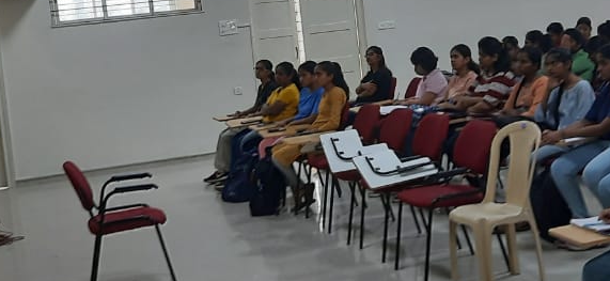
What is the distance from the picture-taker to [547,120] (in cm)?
595

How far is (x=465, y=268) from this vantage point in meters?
5.15

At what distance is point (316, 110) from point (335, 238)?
1.73m

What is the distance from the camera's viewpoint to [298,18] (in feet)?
35.7

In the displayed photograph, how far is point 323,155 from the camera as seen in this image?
6821 mm

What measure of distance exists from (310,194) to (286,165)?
31 centimetres

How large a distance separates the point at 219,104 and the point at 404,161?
17.0 feet

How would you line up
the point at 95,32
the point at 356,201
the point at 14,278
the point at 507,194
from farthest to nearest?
the point at 95,32, the point at 356,201, the point at 14,278, the point at 507,194

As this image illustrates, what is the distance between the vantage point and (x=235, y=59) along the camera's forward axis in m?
10.5

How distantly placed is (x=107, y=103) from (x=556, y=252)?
6112mm

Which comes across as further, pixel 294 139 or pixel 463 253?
pixel 294 139

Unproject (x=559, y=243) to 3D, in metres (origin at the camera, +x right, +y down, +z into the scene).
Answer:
(1.43, 0.57, 5.41)

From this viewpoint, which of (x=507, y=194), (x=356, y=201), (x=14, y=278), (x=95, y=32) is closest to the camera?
(x=507, y=194)

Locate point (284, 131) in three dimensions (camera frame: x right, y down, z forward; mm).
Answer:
(-160, -69, 7487)

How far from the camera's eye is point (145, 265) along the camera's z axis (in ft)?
19.7

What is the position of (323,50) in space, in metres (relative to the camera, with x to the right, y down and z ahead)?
(0.21, -1.04, 10.94)

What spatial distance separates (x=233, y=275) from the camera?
5572mm

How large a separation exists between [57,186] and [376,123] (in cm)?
435

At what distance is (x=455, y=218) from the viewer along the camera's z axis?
15.3 ft

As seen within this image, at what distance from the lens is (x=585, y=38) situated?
903cm

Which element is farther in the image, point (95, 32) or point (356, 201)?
point (95, 32)

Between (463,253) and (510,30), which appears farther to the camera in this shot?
(510,30)

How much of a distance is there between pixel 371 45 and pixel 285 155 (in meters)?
4.18
